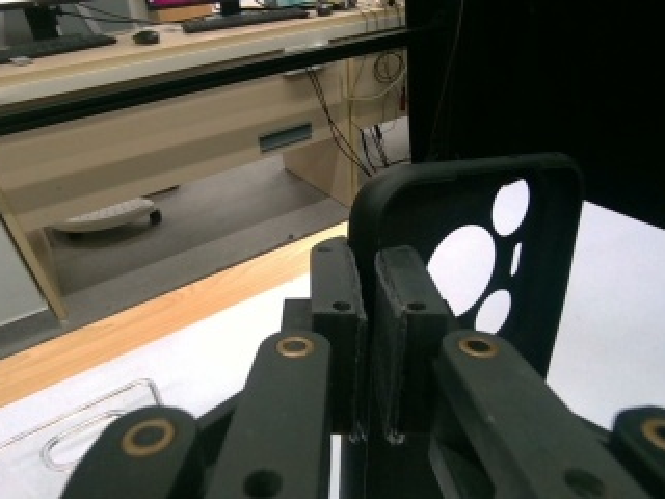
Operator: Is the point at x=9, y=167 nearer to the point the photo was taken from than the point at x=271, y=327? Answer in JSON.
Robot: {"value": false}
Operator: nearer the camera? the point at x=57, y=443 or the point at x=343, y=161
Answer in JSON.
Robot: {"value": "point at x=57, y=443"}
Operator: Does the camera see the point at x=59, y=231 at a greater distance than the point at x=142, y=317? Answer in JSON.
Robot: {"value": true}
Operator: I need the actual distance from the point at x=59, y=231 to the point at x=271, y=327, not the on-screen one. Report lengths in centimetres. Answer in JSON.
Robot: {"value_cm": 184.5}
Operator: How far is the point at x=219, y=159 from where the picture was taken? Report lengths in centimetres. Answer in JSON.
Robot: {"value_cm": 152.0}
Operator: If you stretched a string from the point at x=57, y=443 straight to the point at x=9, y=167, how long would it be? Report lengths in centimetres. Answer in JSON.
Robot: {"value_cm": 112.7}
